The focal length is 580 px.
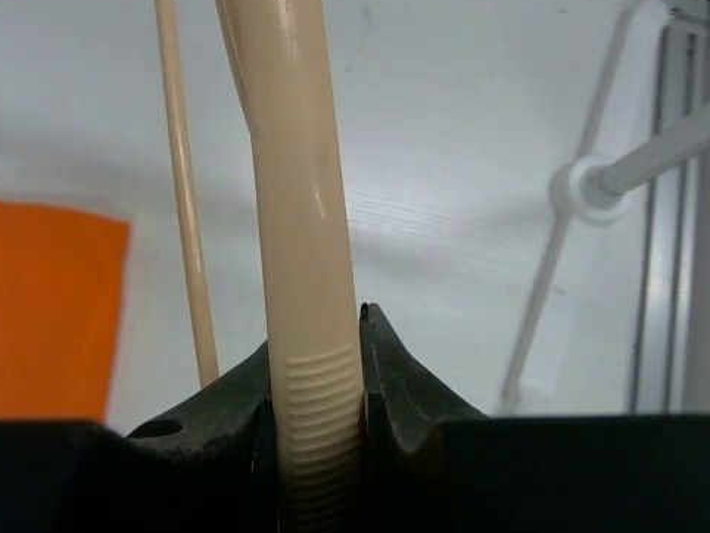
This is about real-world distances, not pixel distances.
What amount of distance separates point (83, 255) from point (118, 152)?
0.08 meters

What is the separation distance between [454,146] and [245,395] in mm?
398

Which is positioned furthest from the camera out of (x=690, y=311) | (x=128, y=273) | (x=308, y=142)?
(x=690, y=311)

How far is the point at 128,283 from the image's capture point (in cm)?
40.1

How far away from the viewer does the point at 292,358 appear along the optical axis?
8.4cm

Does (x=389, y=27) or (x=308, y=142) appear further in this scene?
(x=389, y=27)

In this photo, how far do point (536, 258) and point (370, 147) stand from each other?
15.6cm

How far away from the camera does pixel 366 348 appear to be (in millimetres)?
108

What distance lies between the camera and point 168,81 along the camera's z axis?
1.382 ft

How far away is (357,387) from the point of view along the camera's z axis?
86mm

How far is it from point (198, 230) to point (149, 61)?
13.5cm

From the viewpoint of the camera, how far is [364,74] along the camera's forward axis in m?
0.45

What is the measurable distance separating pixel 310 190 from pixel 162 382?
34.8 centimetres

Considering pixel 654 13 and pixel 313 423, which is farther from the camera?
pixel 654 13

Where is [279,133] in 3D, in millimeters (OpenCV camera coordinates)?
(-11, -19, 82)

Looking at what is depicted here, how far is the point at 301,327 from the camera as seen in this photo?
0.08m

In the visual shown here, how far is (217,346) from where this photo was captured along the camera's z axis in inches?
15.95

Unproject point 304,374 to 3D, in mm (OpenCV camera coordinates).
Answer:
(-7, 15, 84)

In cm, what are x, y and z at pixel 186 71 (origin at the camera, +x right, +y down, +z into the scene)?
(-12.6, -14.6, 42.9)

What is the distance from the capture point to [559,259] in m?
0.44

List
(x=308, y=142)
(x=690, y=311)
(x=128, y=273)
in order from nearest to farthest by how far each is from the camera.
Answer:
(x=308, y=142)
(x=128, y=273)
(x=690, y=311)

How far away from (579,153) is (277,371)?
445 millimetres

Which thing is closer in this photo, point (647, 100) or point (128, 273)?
point (128, 273)
